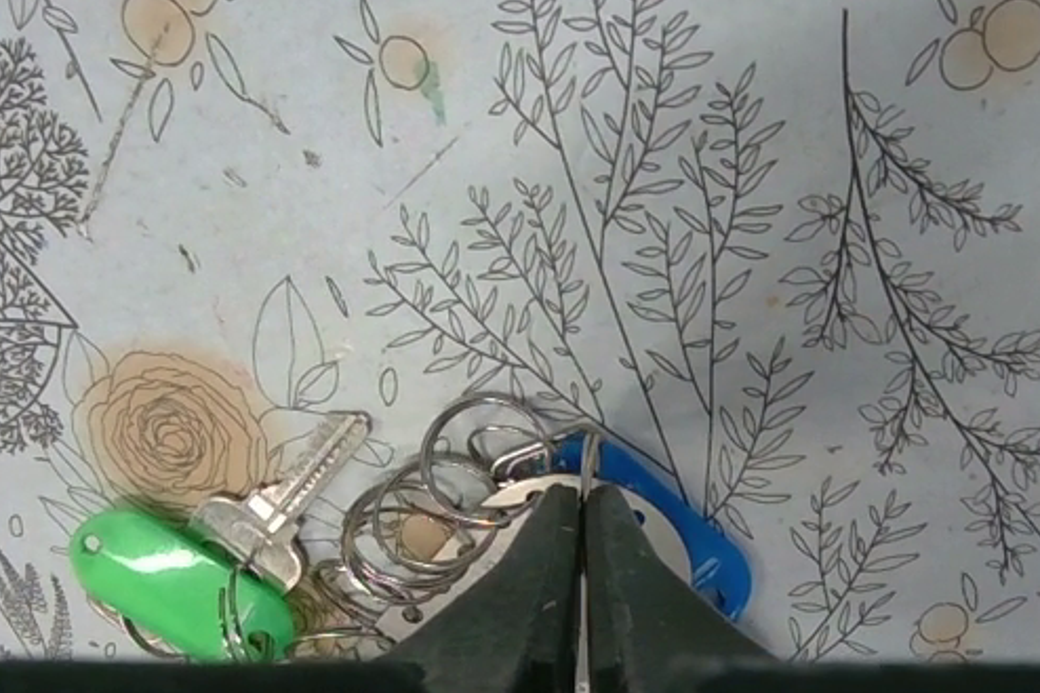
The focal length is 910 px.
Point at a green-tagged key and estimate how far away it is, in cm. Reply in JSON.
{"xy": [154, 576], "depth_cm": 18.1}
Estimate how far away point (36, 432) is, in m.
0.183
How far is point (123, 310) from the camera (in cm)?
17.0
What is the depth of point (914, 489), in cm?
16.4
